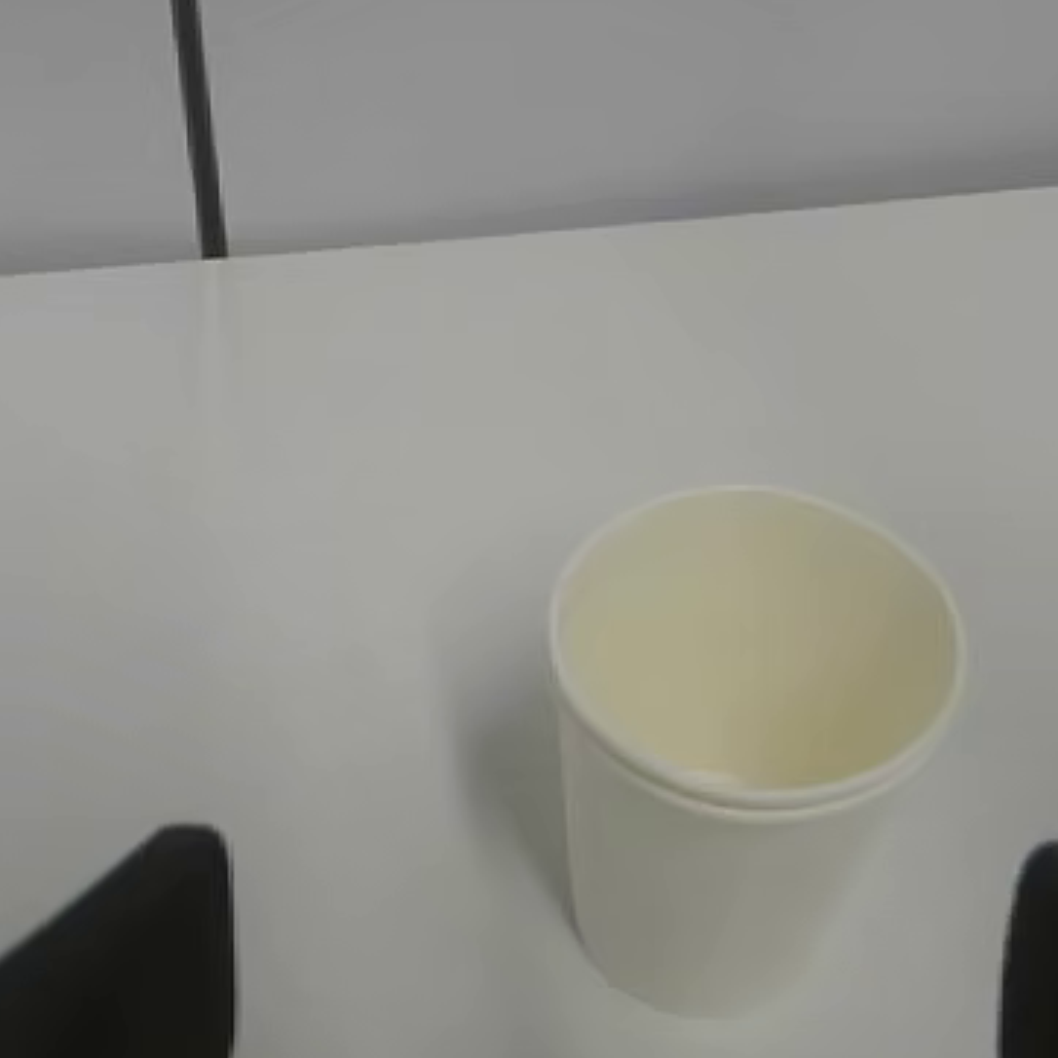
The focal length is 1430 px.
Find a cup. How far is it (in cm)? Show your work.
Location: (755, 647)
Endpoints: (584, 939), (837, 509)
Apparent span = sqrt((837 - 584)**2 + (939 - 509)**2) = 499 px
True span ~ 10.0 cm
Depth = focal length * true span / apparent span = 1430 * 10.0 / 499 = 28.7 cm
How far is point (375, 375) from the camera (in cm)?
43.6
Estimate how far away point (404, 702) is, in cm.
34.2
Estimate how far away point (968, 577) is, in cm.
38.7
